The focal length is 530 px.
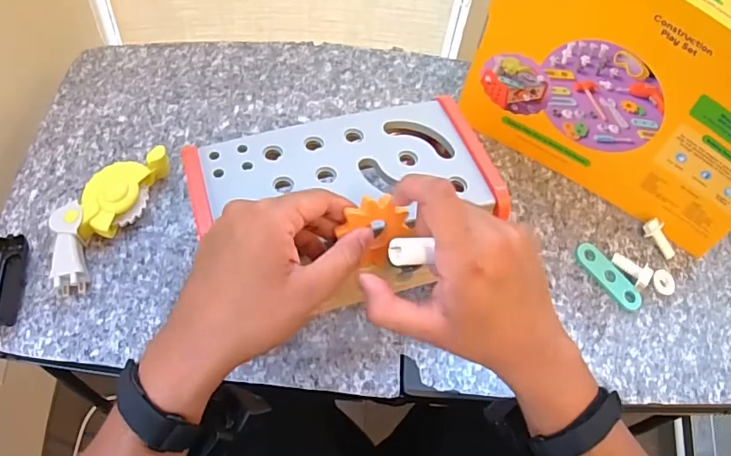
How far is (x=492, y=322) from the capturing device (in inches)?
12.10

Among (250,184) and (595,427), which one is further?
(250,184)

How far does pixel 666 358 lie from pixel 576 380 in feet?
1.00

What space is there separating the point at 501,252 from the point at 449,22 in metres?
0.98

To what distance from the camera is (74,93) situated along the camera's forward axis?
0.65 m

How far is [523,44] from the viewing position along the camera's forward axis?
1.785 feet

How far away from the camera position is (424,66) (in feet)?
2.40

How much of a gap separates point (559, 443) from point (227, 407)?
0.726 ft

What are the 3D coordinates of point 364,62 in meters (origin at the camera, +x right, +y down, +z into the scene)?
(0.001, -0.235, 0.719)

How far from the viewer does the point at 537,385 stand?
31.4 cm

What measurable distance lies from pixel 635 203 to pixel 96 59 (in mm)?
775

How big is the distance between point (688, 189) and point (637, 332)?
7.26 inches

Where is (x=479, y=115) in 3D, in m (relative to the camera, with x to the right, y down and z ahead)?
(0.142, -0.143, 0.645)

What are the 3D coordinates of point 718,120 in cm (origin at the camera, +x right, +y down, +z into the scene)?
(37.9, -13.1, 46.9)

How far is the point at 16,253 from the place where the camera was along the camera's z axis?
0.49 m

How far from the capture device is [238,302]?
28.0 centimetres

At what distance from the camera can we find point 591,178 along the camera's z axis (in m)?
0.63

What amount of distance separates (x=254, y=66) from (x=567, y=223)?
0.46 meters

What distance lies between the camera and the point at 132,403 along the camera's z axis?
0.27 meters
